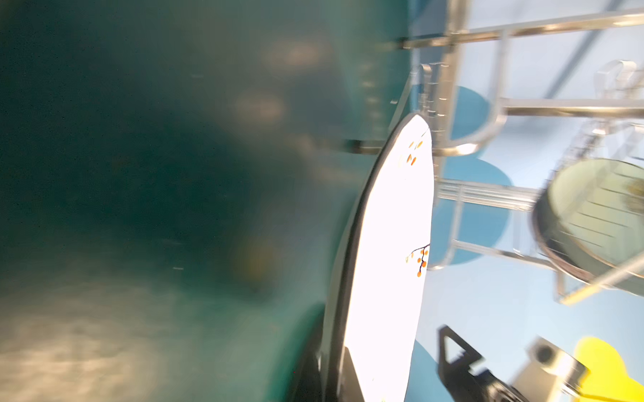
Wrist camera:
> What's the camera depth reading for the point at x=120, y=241 in mm? Roughly is fine. Leave out the unit.
98
> Compute the depth of the point at x=92, y=108 in camera coordinates. (Unit: mm) Roughly is fine. Leave out the unit.
88
> Find the distance between the point at x=120, y=241 and the point at x=229, y=275. (Unit: mm) Roughly is fine. Leave out the unit.
63
> How far does the point at x=206, y=205 sit from the point at x=513, y=55 in mm? Roughly is fine. Leave out the unit.
574
> Work out how far the point at x=206, y=205 is from the camera's viewpoint. (Unit: mm) Roughly is fine. Leave out the unit.
130
> If I drew a straight line from the point at x=115, y=71 to the point at x=92, y=108, how long would it be in mm? Roughly is fine. Leave out the unit.
15
> What's the depth to the point at x=102, y=319 in mm? Roughly is fine. Leave out the unit.
94
